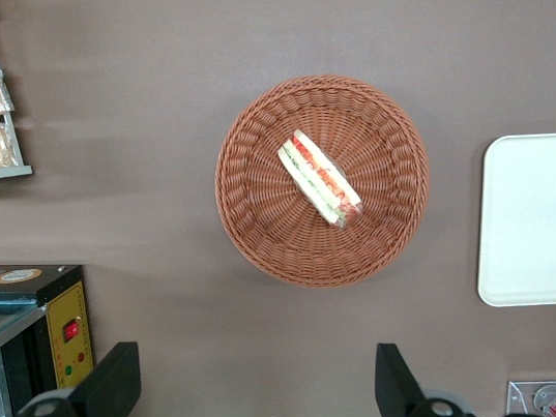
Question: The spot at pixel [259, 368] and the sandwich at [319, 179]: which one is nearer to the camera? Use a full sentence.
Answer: In the depth comparison of the spot at pixel [259, 368] and the sandwich at [319, 179], the closer one is the sandwich at [319, 179].

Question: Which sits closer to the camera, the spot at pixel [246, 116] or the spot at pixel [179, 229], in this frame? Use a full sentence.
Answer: Between the spot at pixel [179, 229] and the spot at pixel [246, 116], the nearer to the camera turns out to be the spot at pixel [246, 116].

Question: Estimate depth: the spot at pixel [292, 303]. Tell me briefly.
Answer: The depth of the spot at pixel [292, 303] is 0.643 m.

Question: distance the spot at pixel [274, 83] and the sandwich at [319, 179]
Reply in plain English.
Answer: Straight-line distance, the spot at pixel [274, 83] to the sandwich at [319, 179]: 0.170 m.

